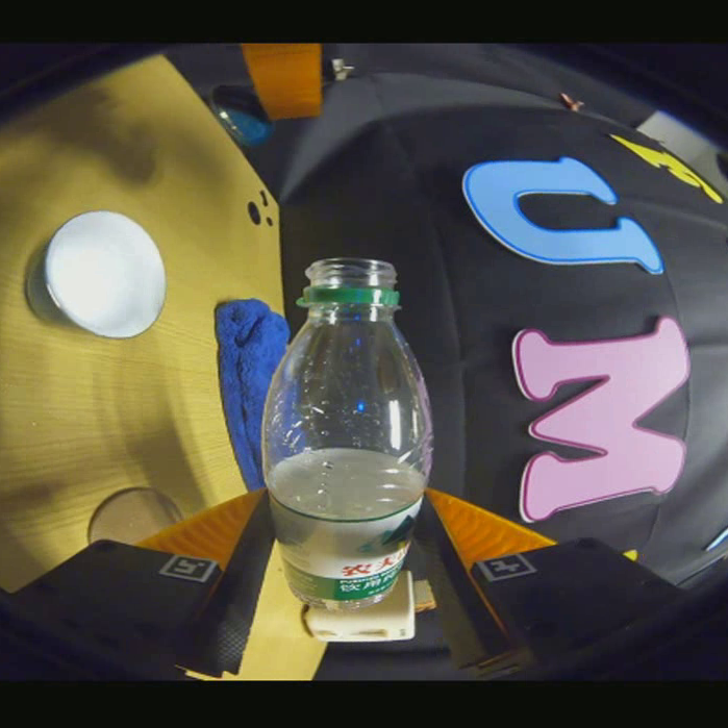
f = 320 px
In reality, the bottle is 6.1 centimetres wide.
